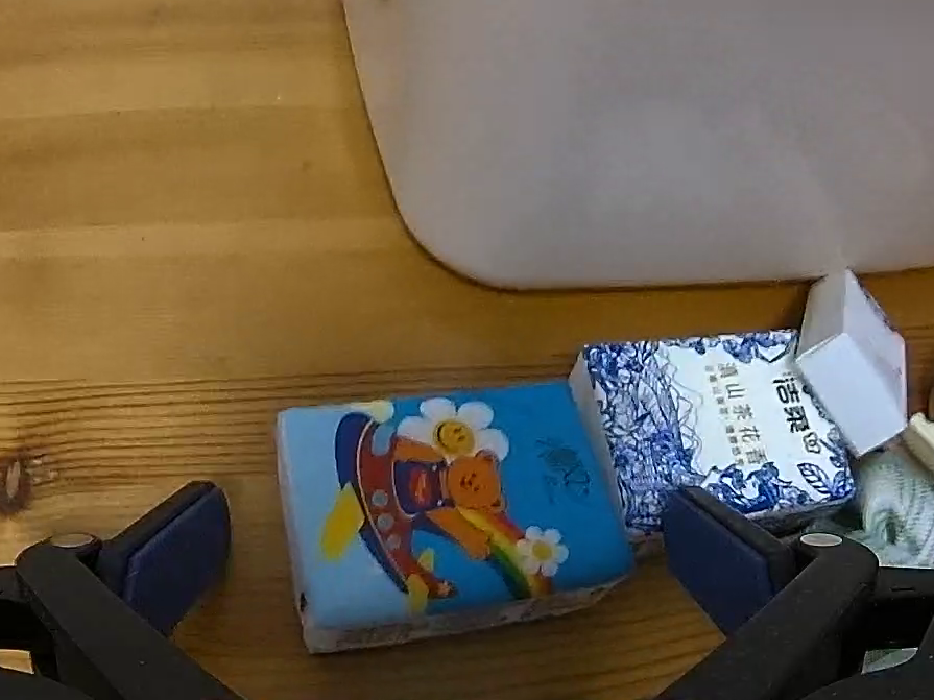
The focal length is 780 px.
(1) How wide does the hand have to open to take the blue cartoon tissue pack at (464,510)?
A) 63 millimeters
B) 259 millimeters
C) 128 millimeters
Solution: A
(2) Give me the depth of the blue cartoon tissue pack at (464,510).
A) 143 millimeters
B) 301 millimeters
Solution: A
